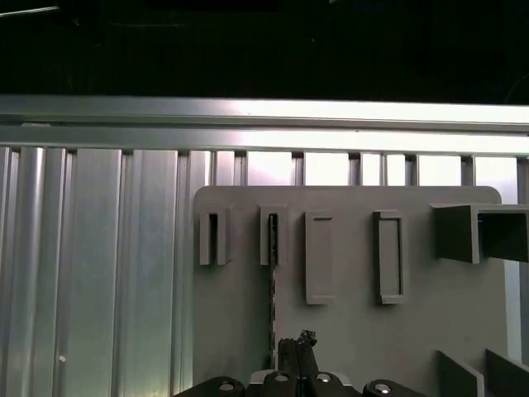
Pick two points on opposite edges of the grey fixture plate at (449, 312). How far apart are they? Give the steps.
Actual span ≈ 20.7 cm
Edge pixels: (194, 291), (504, 291)
Apparent span = 504 - 194 = 310 px
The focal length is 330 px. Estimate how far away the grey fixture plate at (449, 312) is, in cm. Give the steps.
Depth = focal length · actual span / apparent span = 330 · 20.7 / 310 = 22.0 cm
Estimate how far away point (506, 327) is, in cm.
21.6
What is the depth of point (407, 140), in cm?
22.6
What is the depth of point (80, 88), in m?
0.919
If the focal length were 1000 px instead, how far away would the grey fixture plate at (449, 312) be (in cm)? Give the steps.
Depth = focal length · actual span / apparent span = 1000 · 20.7 / 310 = 66.8 cm
